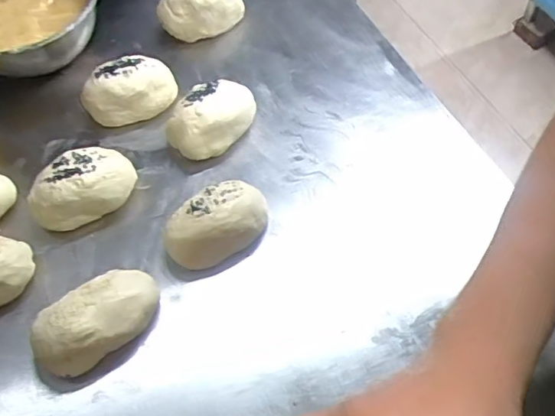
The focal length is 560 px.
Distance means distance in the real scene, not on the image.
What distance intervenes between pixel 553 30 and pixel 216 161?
5.259ft

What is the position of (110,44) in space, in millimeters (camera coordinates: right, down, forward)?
(-188, -184, 636)

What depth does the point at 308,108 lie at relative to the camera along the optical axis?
1.843 ft

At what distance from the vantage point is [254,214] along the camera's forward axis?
0.46 meters

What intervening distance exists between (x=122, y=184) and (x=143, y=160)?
0.172ft

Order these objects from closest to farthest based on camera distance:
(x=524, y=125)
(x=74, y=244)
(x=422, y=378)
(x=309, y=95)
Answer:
(x=422, y=378) → (x=74, y=244) → (x=309, y=95) → (x=524, y=125)

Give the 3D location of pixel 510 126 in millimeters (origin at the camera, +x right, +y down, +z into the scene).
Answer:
(702, -246, 1699)

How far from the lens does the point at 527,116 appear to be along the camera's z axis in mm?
1727

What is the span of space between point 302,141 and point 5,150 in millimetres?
311

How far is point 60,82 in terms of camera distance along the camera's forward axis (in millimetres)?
644

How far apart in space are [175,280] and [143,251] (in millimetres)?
42

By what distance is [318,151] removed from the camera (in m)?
0.57

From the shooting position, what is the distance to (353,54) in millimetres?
596

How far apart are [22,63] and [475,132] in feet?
4.64

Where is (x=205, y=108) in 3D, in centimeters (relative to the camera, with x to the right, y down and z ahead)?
(-6.5, -9.1, 51.2)

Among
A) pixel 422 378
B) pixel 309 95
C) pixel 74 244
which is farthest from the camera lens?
pixel 309 95

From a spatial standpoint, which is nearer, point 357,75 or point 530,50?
point 357,75

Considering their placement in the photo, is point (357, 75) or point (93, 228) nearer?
point (93, 228)

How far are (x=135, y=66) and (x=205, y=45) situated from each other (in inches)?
4.10

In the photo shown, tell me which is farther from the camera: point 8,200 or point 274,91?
point 274,91

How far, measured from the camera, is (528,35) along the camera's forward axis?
5.775 feet

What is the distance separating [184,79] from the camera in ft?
1.95

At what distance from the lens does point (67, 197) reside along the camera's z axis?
0.47 meters
